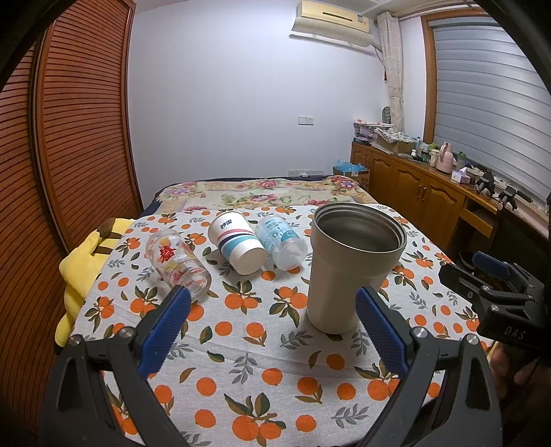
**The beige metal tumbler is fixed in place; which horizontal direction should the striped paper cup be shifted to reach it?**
right

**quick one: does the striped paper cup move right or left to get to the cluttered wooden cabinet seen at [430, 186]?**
right

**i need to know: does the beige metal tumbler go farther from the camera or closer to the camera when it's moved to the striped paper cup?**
farther

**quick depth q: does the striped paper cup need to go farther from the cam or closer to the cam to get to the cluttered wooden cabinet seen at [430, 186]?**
farther

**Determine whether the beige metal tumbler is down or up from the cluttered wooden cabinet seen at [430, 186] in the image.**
down

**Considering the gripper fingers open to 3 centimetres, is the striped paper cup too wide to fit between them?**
yes

